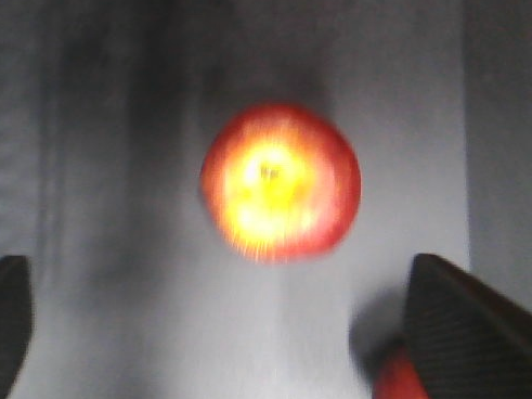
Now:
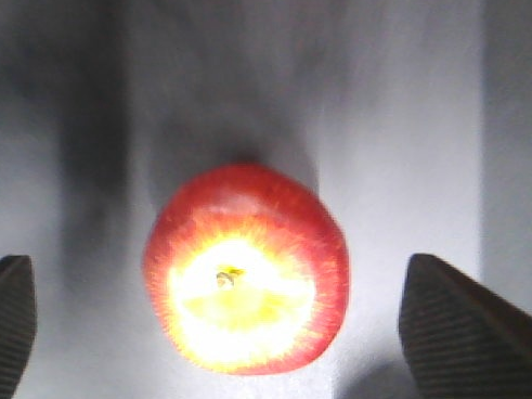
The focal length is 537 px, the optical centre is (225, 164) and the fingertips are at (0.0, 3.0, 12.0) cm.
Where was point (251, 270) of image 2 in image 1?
[286, 166]
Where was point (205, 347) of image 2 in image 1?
[250, 224]
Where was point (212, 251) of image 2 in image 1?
[257, 151]
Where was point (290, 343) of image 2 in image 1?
[315, 222]
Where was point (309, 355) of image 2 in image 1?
[329, 236]
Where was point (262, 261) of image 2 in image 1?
[295, 158]
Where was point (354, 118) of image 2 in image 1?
[363, 85]
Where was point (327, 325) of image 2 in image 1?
[343, 212]
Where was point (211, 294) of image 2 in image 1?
[255, 185]
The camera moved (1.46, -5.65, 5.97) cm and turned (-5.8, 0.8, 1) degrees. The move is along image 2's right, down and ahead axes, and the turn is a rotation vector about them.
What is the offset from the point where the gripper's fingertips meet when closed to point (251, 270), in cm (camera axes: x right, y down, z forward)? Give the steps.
In image 1: (286, 166)
Lens distortion: small
With the camera's turn undone = (286, 166) rotated by (5.8, -0.8, -1) degrees = (278, 111)
Parallax in y = 111 - 270 = -159 px
Pixels from centre = 111 - 164 = -53 px
Depth = (focal length * move down - pixels from centre * move ahead) / parallax = (537 * (-5.65) - (-53) * 5.97) / (-159) = (-3034.05 - (-316.41)) / (-159) = -2717.64 / (-159) = 17.1 cm
Right of the camera = (x - centre x) * depth / focal length = (251 - 225) * 17.1 / 537 = 0.8 cm
Down from the camera = (y - centre y) * depth / focal length = (270 - 164) * 17.1 / 537 = 3.4 cm
From the fingertips = (right, down, depth) - fingertips = (0.8, 3.4, 17.1) - (0.0, 3.0, 12.0) = (0.8, 0.4, 5.1) cm
If I closed now, would that point be between the fingertips? no
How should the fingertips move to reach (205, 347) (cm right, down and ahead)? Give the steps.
In image 1: (250, 224)
Lens distortion: small
With the camera's turn undone = (250, 224) rotated by (5.8, -0.8, -1) degrees = (243, 169)
Parallax in y = 169 - 347 = -178 px
Pixels from centre = 169 - 164 = 5 px
Depth = (focal length * move down - pixels from centre * move ahead) / parallax = (537 * (-5.65) - 5 * 5.97) / (-178) = (-3034.05 - 29.85) / (-178) = -3063.9 / (-178) = 17.2 cm
Right of the camera = (x - centre x) * depth / focal length = (205 - 225) * 17.2 / 537 = -0.6 cm
Down from the camera = (y - centre y) * depth / focal length = (347 - 164) * 17.2 / 537 = 5.9 cm
From the fingertips = (right, down, depth) - fingertips = (-0.6, 5.9, 17.2) - (0.0, 3.0, 12.0) = (-0.6, 2.9, 5.2) cm
If I closed now, would that point be between the fingertips? no
